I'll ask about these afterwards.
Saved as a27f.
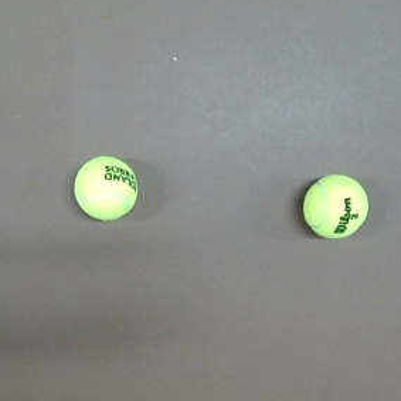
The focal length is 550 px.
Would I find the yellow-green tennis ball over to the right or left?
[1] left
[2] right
2
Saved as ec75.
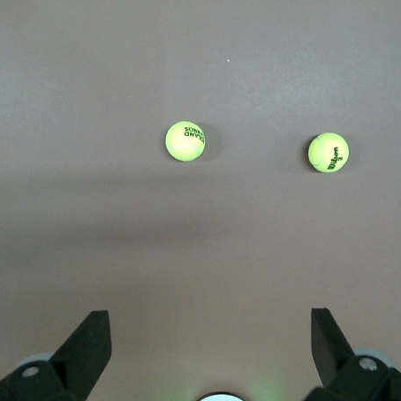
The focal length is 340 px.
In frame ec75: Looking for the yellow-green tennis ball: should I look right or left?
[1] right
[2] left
1
